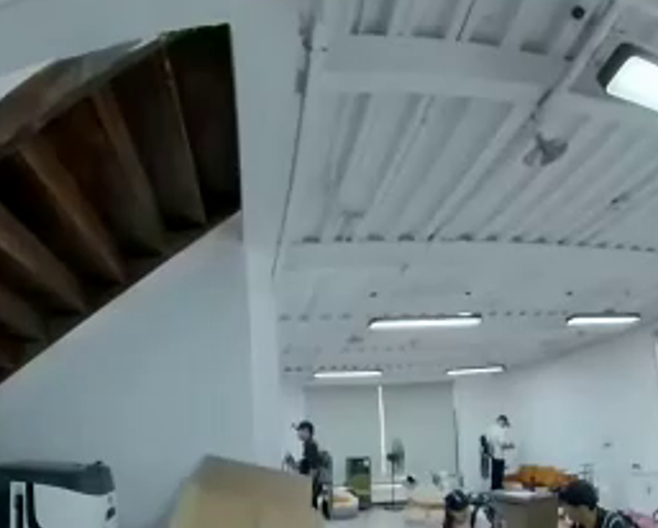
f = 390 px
Input: What's the camera's distance to the point at column 362, row 155?
Output: It's roughly 2.13 m from the lens.
Input: Can you measure the point at column 362, row 155 to the point at column 167, row 313?
Output: Looks like 1.30 m.
Input: Where along the depth axis is the point at column 211, row 188, counting from the camera?
Output: About 2.02 m from the camera.
Input: Which is closer to where the photo was taken from, the point at column 44, row 260 or the point at column 372, row 485?
Output: The point at column 44, row 260 is nearer.
Input: Distance of the point at column 170, row 457 from the lens?
Output: Depth: 1.67 m.
Input: Tell me the distance between the camera and the point at column 167, row 313.
Output: About 1.91 m.
